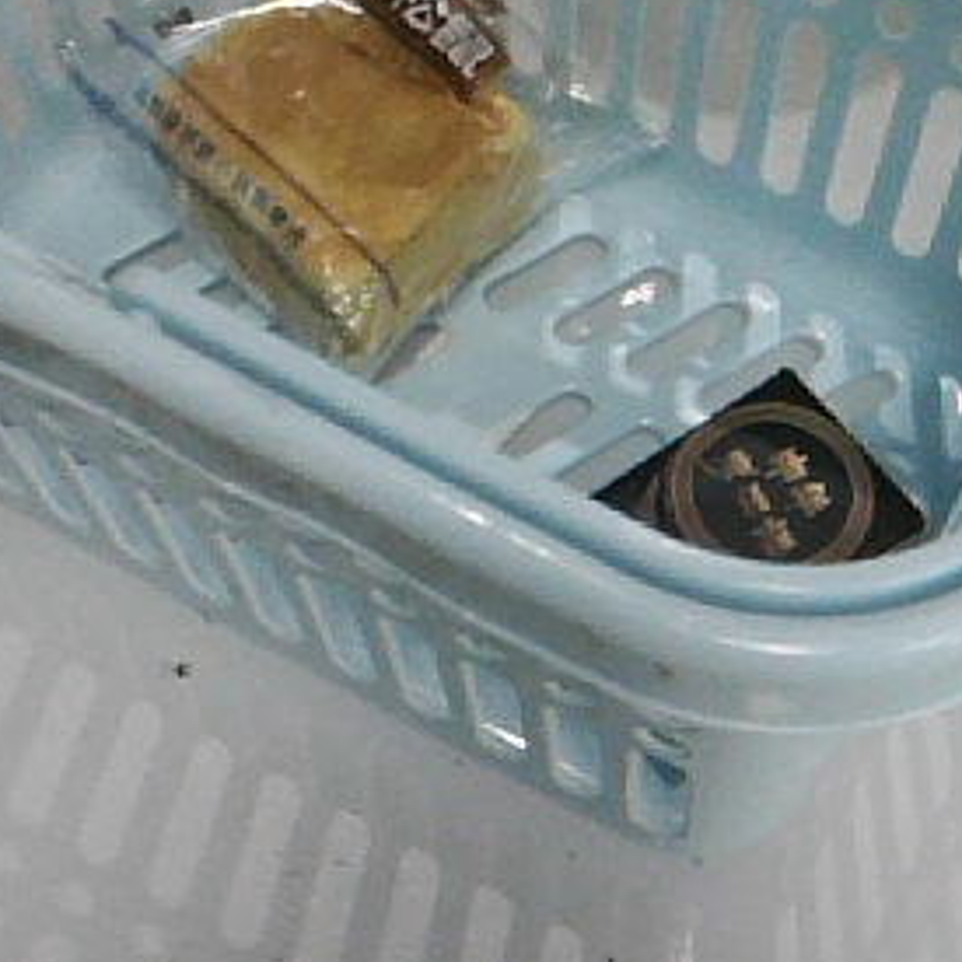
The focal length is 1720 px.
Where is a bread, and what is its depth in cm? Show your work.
Pixel: (348, 176)
Endpoints: (216, 28), (463, 276)
Size in pixels = √((463 − 216)² + (276 − 28)²) = 350 px
Actual size ≈ 8.3 cm
Distance = focal length × actual size / size in pixels = 1720 × 8.3 / 350 = 40.8 cm
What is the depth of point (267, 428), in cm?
23.2
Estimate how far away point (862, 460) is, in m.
0.411
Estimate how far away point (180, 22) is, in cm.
42.6
